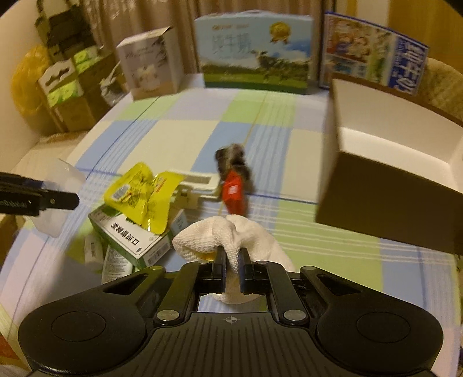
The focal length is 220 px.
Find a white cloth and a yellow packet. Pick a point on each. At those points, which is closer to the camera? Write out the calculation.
White cloth: pixel (235, 232), depth ≈ 14.2 cm
Yellow packet: pixel (166, 182), depth ≈ 24.9 cm
Depths: 14.2 < 24.9
Answer: white cloth
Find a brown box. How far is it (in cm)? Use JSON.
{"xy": [391, 179], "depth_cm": 16.9}
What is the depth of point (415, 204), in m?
0.173
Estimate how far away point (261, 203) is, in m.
0.295
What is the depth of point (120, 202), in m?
0.257
